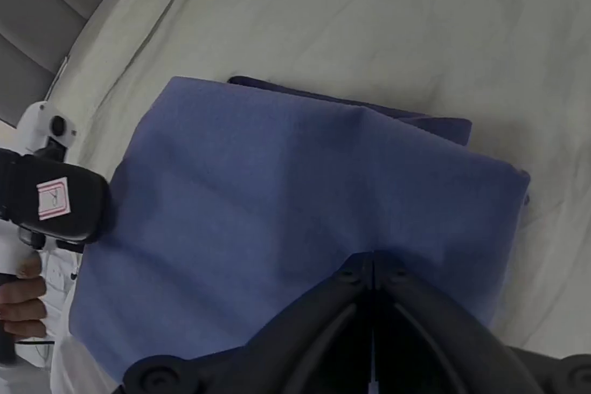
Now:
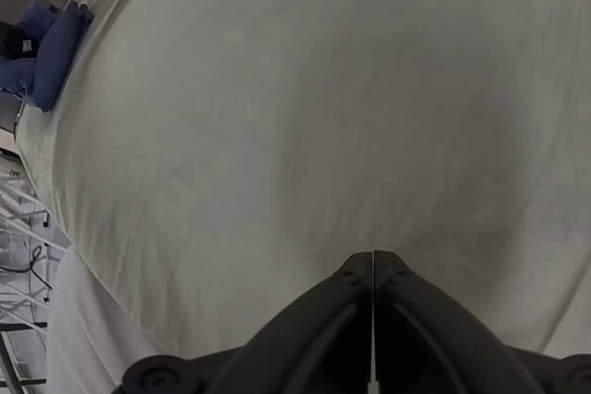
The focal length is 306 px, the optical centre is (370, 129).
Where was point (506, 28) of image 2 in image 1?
[539, 153]
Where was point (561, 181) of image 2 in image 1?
[564, 314]
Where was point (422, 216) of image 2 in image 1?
hidden
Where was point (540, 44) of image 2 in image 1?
[570, 173]
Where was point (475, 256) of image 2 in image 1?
hidden
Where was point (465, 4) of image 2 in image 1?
[502, 119]
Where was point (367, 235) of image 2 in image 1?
hidden
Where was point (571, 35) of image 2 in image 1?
out of view
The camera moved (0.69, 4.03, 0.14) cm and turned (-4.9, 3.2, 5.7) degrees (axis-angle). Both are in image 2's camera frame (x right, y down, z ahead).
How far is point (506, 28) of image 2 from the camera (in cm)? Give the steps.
Same point in image 1: (539, 153)
Lens distortion: too large to triangulate
Estimated depth ≈ 13.2 cm
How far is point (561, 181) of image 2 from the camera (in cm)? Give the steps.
Same point in image 1: (564, 314)
Lens distortion: too large to triangulate
Estimated depth ≈ 10.7 cm
